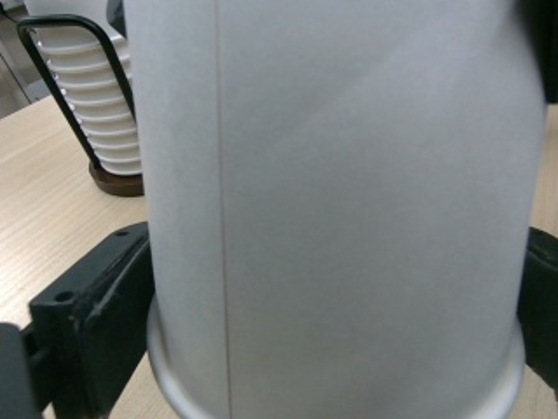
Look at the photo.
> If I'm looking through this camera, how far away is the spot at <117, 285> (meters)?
0.073 m
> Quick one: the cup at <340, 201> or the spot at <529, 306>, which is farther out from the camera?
the spot at <529, 306>
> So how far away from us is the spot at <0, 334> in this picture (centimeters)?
6.4 cm
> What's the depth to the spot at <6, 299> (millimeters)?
223 mm
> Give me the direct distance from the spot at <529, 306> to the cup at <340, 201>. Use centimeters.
5.4 cm
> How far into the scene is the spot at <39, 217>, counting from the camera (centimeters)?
27.4 cm
